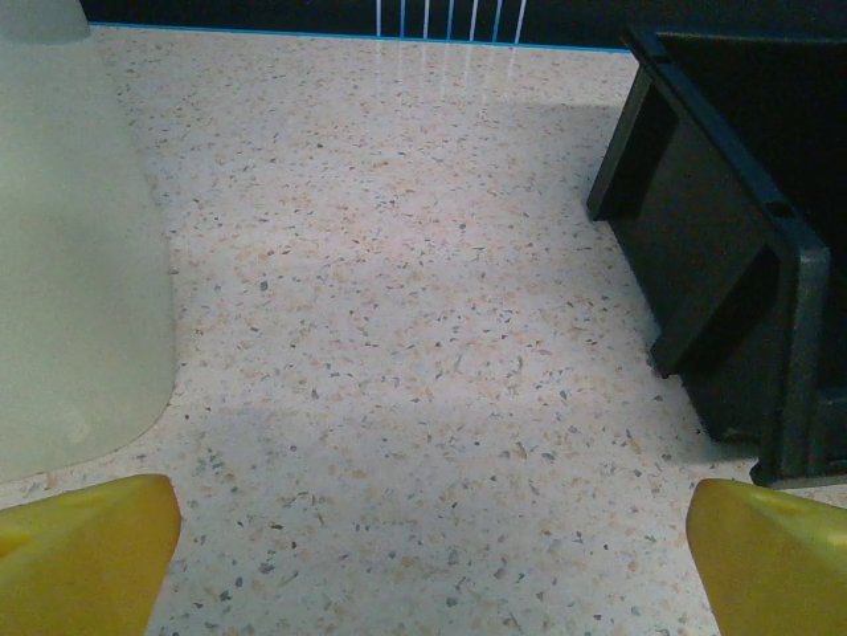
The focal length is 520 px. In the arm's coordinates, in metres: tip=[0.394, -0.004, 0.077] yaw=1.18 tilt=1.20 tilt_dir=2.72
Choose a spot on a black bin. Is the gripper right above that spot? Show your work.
Black bin: pixel (719, 191)
Spot straight below the gripper: (410, 599)
Error right in the image ≈ 0.095 m
Error up in the image ≈ 0.108 m
Image right, in the arm's axes = (cos(yaw), sin(yaw)) = (cos(1.18), sin(1.18)) = (0.381, 0.925)
Image up, in the arm's axes = (-sin(yaw), cos(yaw)) = (-0.925, 0.381)
Move = error right × image right + error up × image up = 0.095 × (0.381, 0.925) + 0.108 × (-0.925, 0.381) = (-0.064, 0.129) m
New position = tip + move = (0.394, -0.004) + (-0.064, 0.129) = (0.330, 0.125) m
Distance to move = √((-0.064)² + 0.129²) = 0.144 m
Lined up (within 0.02 m)? 0.144 ≥ 0.02, so no
